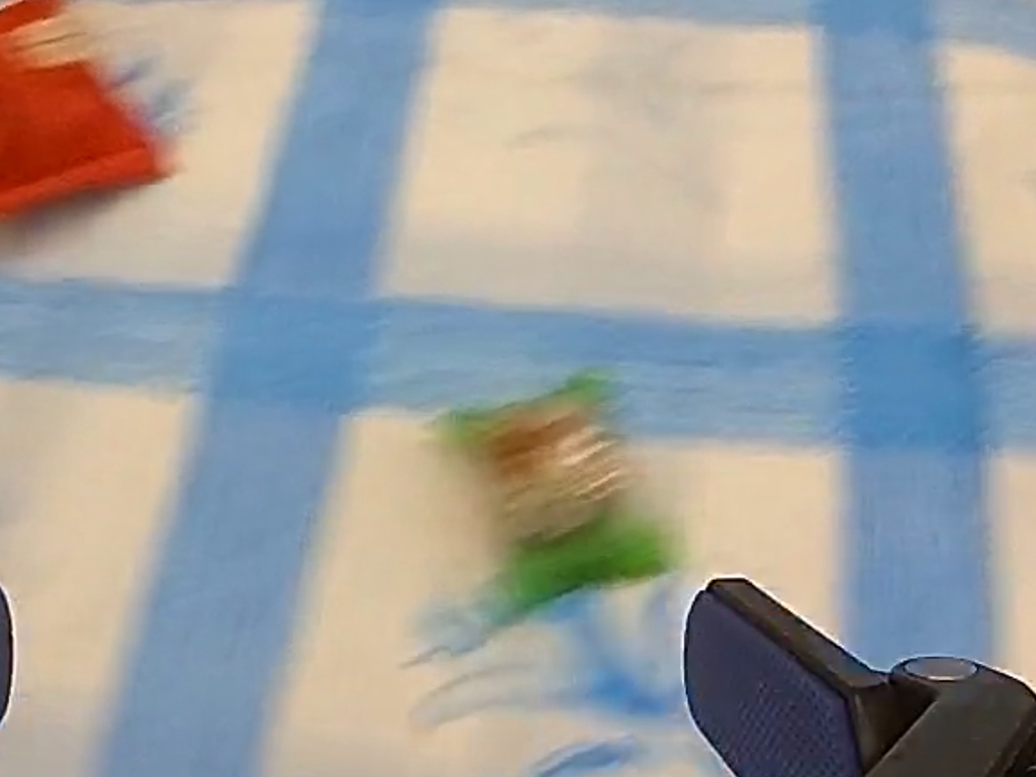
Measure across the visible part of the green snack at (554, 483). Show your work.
Real span: about 3.4 cm
Edges: (524, 400), (592, 585)
Span in the image = sqrt((592 - 524)^2 + (585 - 400)^2) = 197 px
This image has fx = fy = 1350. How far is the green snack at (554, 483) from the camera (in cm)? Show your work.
Distance from the camera = focal length * real span / span in the image = 1350 * 3.4 / 197 = 23.3 cm
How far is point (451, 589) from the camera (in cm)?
22.1
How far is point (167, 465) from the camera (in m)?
0.243
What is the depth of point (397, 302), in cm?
26.1
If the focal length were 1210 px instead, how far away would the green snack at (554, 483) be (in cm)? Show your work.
Distance from the camera = focal length * real span / span in the image = 1210 * 3.4 / 197 = 20.9 cm
